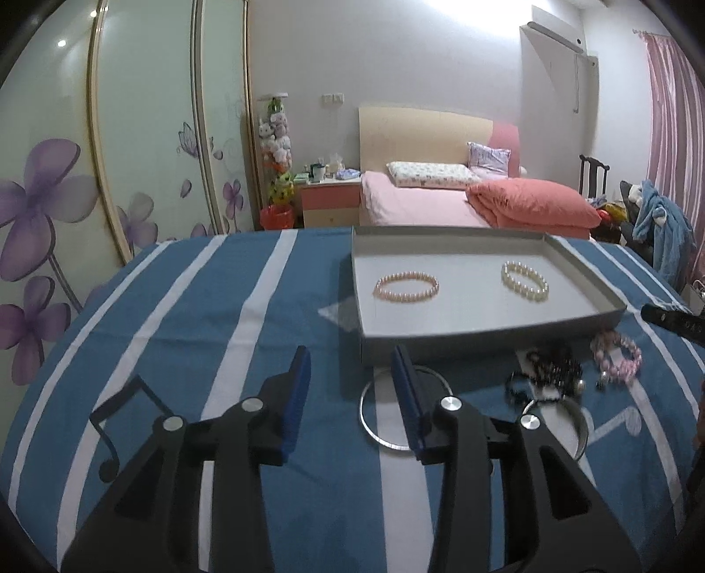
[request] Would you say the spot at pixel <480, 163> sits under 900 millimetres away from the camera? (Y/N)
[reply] N
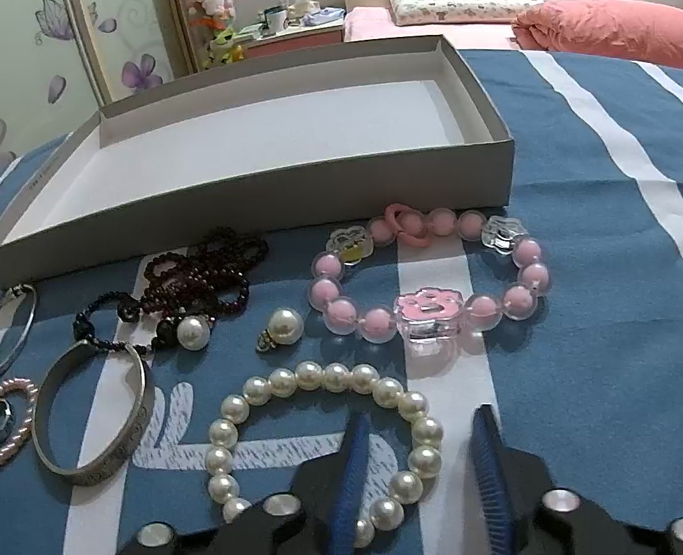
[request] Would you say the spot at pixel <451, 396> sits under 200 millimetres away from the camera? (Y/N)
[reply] Y
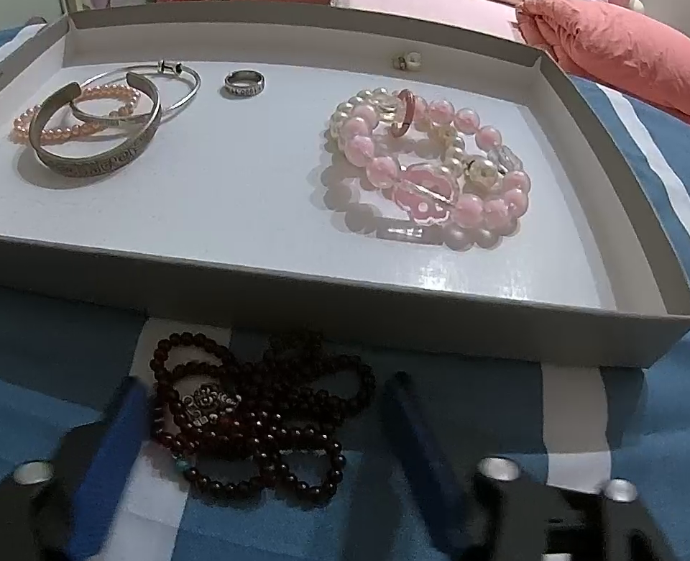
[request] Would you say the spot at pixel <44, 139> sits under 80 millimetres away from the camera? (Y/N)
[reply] N
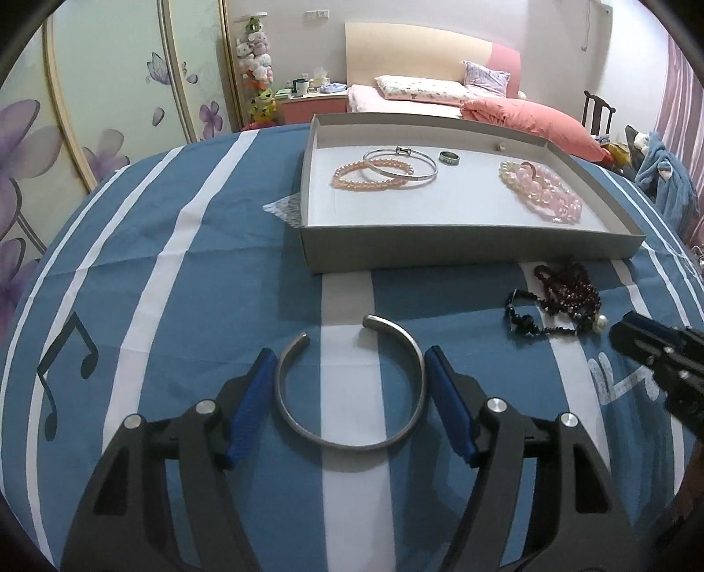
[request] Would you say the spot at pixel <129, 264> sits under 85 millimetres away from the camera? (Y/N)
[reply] N
